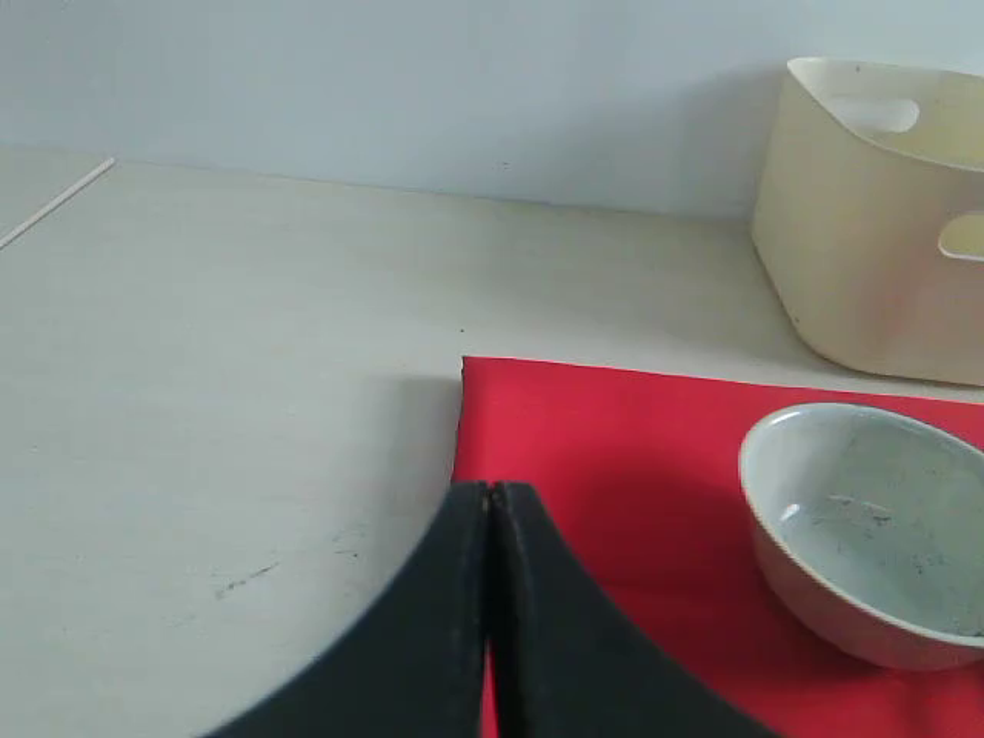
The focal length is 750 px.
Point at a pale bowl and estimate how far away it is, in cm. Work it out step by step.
Position in the image: (869, 531)
Opposite edges: (861, 406), (861, 658)
Size in pixels = 658 - 406 = 252 px
Real size ≈ 11.0 cm
Distance = focal length · real size / size in pixels = 750 · 11.0 / 252 = 32.7 cm
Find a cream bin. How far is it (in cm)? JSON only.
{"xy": [877, 216], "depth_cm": 43.8}
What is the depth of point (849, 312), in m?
0.472
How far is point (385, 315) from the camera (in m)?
0.503
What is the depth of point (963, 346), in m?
0.468
